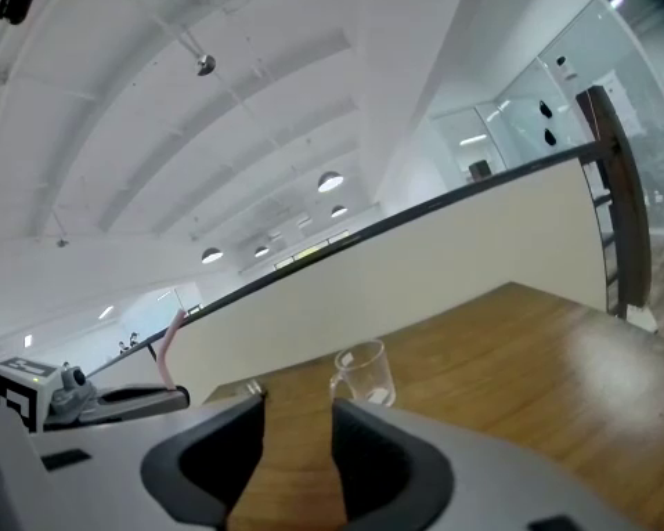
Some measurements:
From the lens, the spot at <353, 325> is about 56 centimetres away.
The distance from the spot at <256, 233> to the spot at <201, 228> is 178 centimetres.
The camera is separated from the spot at <256, 233> by 622 centimetres.
The spot at <325, 118> is at a depth of 376 centimetres.
From the viewpoint of this photo, the spot at <436, 155> is 293 centimetres away.
The camera sees the spot at <201, 228> at a depth of 475 centimetres.
The estimated depth of the spot at <134, 216> from the camera is 309 centimetres.
Relative to the camera, the spot at <453, 393> sits at a depth of 26 centimetres.
